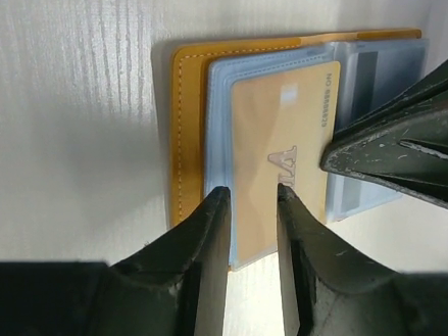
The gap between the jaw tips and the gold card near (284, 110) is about 3.9 cm.
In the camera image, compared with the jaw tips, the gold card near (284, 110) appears higher.
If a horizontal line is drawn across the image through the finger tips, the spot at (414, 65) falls above it.
